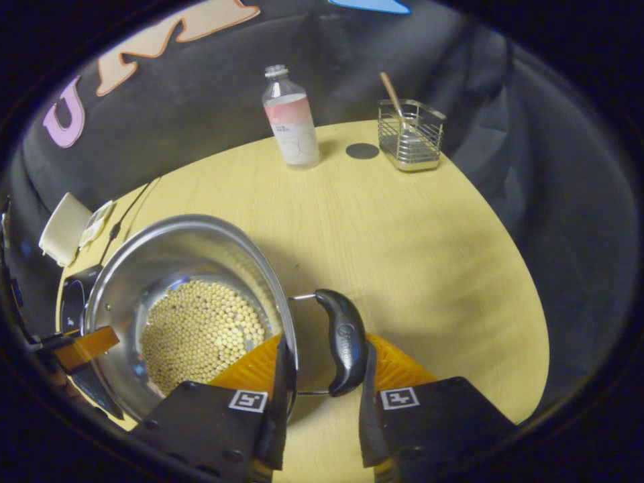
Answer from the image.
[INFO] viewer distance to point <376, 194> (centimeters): 28
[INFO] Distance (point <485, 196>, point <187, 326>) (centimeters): 87
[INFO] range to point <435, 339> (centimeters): 16
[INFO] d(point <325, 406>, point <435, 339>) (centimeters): 13
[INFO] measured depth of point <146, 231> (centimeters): 19
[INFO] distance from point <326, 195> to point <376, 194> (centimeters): 7
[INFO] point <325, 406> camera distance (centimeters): 14
